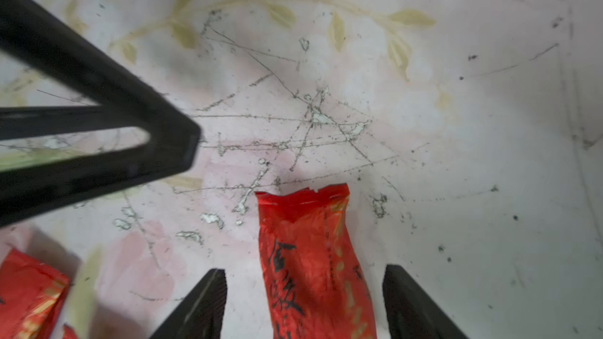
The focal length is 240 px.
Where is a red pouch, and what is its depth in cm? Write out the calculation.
Pixel: (319, 297)
Edges: (265, 284), (361, 272)
Apparent size = √((361 − 265)² + (284 − 272)²) = 97 px
Real size ≈ 5.1 cm
Distance from the camera = focal length × real size / apparent size = 240 × 5.1 / 97 = 12.6 cm
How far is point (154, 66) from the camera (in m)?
0.190
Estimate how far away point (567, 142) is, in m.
0.131
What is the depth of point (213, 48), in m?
0.181
